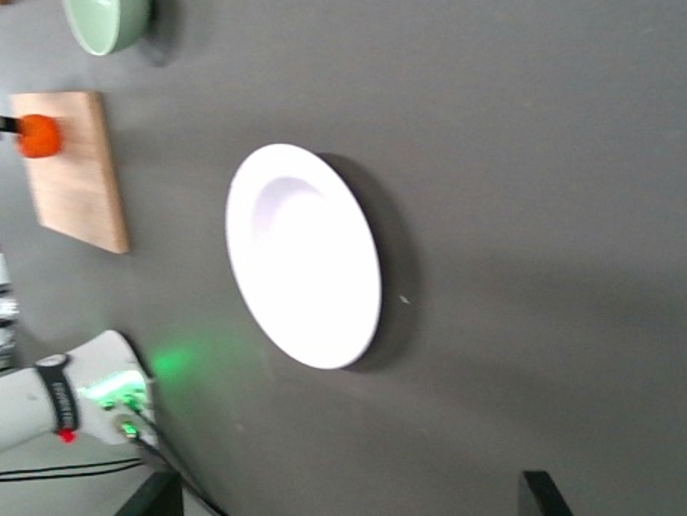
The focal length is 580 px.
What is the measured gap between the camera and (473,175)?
0.426 metres

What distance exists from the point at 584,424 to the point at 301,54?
0.392m

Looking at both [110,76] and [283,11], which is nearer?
[283,11]

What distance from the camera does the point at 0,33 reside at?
1.043 m

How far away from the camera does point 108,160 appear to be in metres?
0.866

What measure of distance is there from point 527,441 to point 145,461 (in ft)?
2.674

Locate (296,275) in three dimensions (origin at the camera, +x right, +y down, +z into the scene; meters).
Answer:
(-0.047, 0.018, 0.596)

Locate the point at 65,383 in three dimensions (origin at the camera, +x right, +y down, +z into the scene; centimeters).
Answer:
(-44.6, 20.3, 93.6)

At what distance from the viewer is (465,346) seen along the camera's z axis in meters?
0.469

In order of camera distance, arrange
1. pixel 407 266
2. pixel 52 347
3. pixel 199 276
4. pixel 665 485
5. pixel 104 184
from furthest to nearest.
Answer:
1. pixel 52 347
2. pixel 104 184
3. pixel 199 276
4. pixel 407 266
5. pixel 665 485

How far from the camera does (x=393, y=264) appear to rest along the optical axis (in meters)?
0.507

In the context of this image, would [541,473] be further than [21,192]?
No

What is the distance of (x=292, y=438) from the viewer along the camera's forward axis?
0.703m

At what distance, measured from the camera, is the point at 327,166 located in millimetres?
485

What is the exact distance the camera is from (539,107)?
37.7cm

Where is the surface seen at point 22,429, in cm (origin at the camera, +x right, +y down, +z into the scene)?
(-48.9, 26.3, 88.7)

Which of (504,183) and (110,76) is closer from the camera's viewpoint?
(504,183)

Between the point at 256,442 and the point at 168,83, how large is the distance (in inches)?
18.47

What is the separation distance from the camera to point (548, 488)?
5.19 inches

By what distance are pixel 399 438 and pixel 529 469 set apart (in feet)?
0.474

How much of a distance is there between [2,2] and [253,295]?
759 millimetres

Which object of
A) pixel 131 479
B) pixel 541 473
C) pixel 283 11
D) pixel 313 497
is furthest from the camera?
pixel 131 479

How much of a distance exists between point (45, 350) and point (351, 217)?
1.196m
